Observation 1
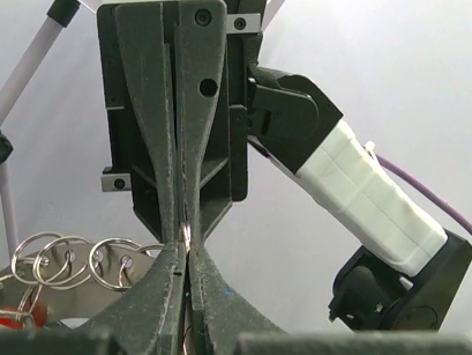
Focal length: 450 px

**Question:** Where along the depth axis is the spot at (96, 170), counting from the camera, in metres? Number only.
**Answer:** 0.773

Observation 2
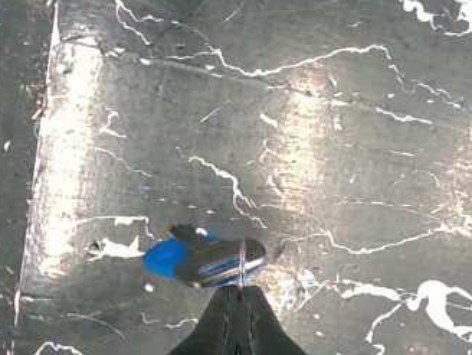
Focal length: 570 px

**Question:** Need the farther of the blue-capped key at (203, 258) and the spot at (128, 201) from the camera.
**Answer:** spot at (128, 201)

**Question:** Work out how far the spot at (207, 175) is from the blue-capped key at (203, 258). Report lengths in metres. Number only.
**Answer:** 0.090

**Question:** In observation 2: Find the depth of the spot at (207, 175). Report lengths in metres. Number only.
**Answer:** 0.236

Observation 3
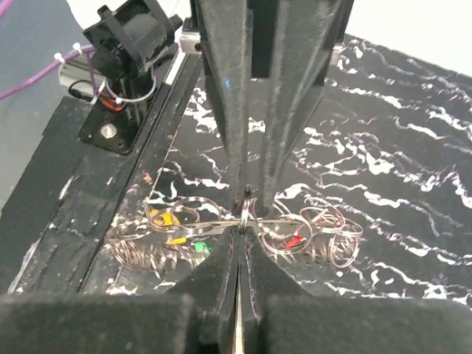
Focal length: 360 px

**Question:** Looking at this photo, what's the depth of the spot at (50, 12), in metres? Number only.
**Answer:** 0.538

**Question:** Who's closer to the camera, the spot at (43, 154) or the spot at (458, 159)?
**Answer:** spot at (43, 154)

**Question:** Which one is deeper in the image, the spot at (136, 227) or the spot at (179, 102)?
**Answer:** spot at (179, 102)

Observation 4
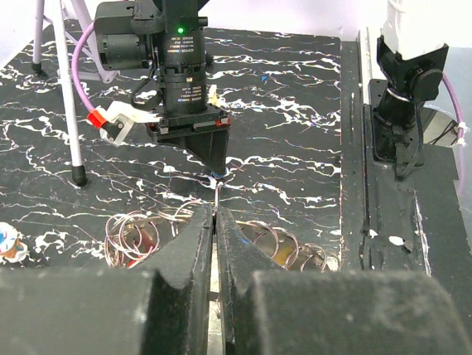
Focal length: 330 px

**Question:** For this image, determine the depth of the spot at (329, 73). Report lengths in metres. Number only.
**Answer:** 0.636

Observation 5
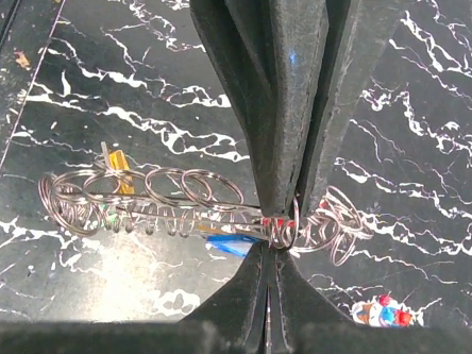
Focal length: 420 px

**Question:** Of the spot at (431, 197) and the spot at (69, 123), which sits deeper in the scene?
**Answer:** spot at (431, 197)

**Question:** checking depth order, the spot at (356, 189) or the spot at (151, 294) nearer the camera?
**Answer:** spot at (151, 294)

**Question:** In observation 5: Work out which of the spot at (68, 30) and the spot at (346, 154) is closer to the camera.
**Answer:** spot at (68, 30)

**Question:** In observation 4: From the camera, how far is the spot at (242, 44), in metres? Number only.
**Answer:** 0.703

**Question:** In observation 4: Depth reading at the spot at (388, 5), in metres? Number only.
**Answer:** 0.407

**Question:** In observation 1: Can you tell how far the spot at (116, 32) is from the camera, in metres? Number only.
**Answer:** 0.210

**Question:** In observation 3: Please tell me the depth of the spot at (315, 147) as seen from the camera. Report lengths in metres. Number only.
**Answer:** 0.512

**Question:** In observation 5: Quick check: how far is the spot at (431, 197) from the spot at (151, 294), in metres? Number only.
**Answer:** 0.394

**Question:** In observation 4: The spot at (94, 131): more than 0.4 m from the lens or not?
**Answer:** yes

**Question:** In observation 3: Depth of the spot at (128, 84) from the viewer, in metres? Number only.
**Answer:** 0.452

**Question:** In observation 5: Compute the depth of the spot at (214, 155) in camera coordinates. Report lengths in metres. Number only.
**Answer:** 0.440

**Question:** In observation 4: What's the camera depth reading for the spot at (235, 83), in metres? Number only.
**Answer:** 0.618

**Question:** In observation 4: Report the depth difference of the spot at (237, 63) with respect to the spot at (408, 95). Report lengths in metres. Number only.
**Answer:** 0.183

